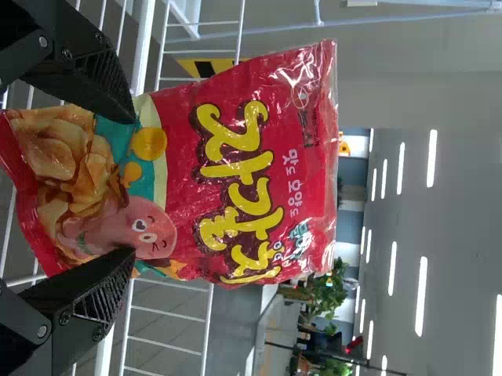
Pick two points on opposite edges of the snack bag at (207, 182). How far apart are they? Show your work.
Real span ≈ 20.5 cm
Opposite edges: (20, 223), (336, 154)
Apparent span = √((336 − 20)² + (223 − 154)²) = 323 px
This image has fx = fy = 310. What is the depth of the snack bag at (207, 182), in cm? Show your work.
Distance from the camera = focal length × real span ÷ apparent span = 310 × 20.5 ÷ 323 = 19.7 cm
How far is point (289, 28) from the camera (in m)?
1.236
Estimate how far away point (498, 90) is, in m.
1.251
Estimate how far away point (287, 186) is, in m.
0.190
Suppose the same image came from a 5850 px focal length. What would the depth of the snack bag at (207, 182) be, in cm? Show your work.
Distance from the camera = focal length × real span ÷ apparent span = 5850 × 20.5 ÷ 323 = 371.3 cm
